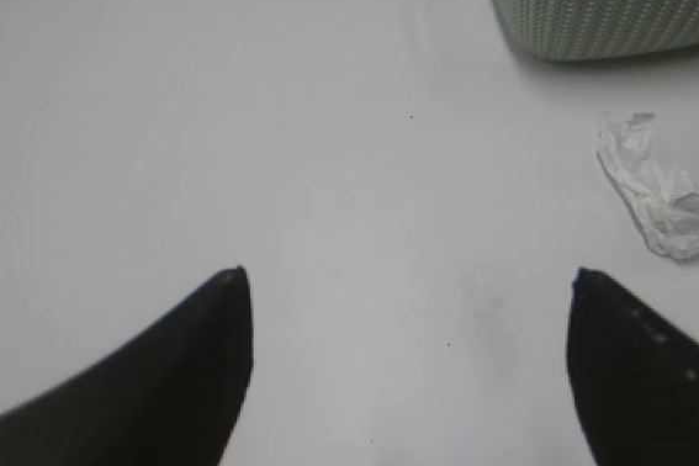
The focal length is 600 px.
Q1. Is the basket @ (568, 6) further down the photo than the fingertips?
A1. No.

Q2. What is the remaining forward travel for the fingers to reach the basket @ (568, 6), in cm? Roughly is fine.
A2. Moving straight along its axis, the tool tip reaches the level of the basket @ (568, 6) after 25 cm.

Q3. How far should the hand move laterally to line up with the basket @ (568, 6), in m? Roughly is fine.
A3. The left-right offset of the basket @ (568, 6) with respect to the end effector is 0.09 m to the right.

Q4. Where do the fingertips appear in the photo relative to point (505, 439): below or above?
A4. The fingertips appear above point (505, 439) in the photo.

